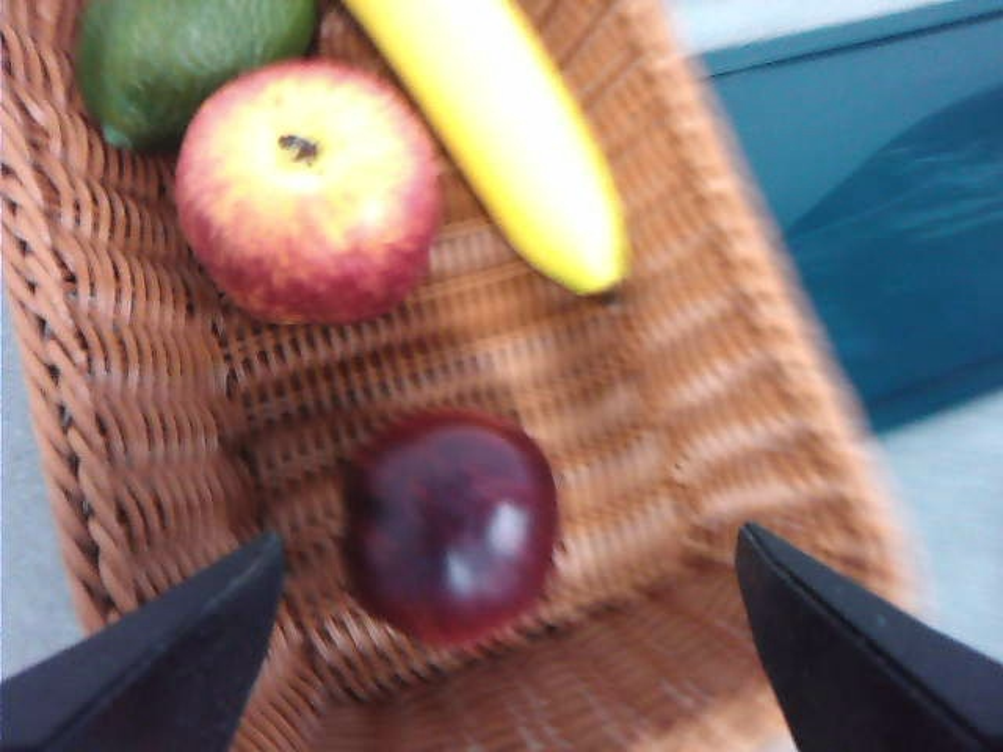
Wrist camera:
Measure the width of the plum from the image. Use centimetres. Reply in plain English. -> The true width of the plum is 5.3 cm.
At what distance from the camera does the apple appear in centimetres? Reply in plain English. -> Seen from the camera, the apple lies at a depth of 17.4 cm.
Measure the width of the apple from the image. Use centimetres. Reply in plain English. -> The width across the apple works out to 6.7 cm.
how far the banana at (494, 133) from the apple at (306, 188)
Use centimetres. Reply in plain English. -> The 3D distance between the banana and the apple comes to 6.7 cm.
